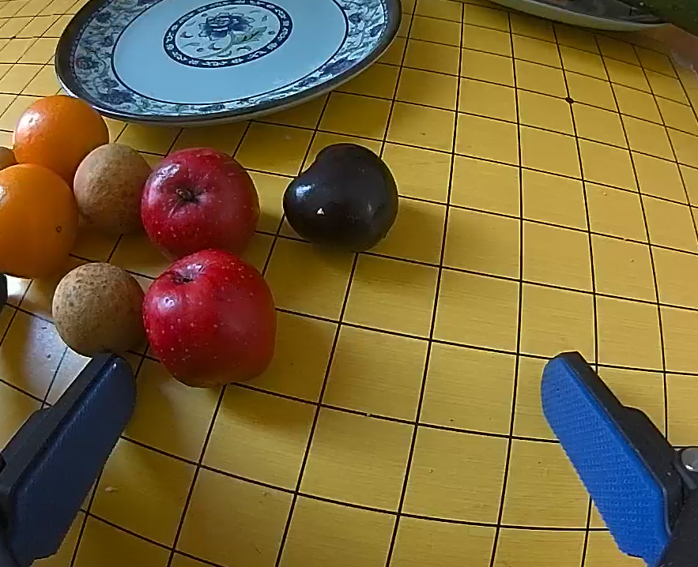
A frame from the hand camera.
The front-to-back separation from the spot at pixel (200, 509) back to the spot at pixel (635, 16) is 7.9 cm.
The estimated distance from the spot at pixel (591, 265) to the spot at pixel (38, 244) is 15.7 cm.
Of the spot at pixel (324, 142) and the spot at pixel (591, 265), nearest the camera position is the spot at pixel (591, 265).
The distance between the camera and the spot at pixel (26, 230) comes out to 10.7 cm.
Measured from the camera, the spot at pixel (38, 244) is 11.0 cm away.
